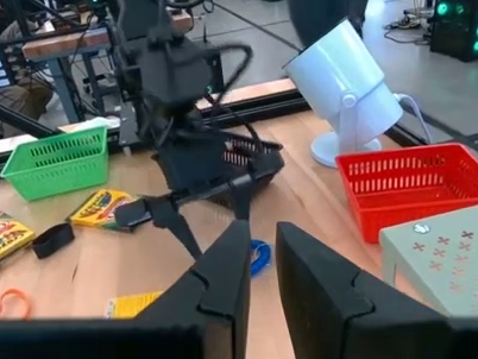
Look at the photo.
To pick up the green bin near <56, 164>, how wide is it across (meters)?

about 0.149m

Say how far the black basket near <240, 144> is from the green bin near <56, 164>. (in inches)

about 10.7in

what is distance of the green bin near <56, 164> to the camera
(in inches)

about 22.3in

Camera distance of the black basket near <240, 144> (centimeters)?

about 56.0cm

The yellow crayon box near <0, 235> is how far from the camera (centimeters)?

about 50.3cm

